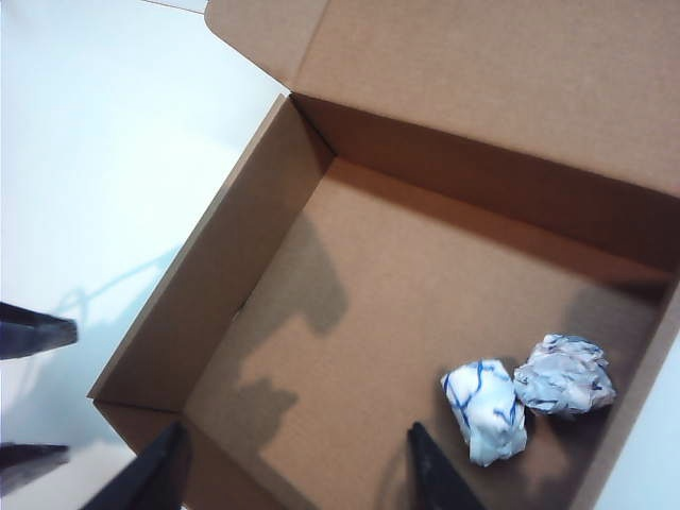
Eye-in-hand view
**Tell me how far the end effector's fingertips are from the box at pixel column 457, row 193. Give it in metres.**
0.188 m

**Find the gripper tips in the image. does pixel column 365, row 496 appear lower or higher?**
lower

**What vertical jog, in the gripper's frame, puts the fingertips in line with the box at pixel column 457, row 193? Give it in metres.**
0.026 m down

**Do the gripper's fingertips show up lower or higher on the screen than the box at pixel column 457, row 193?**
lower

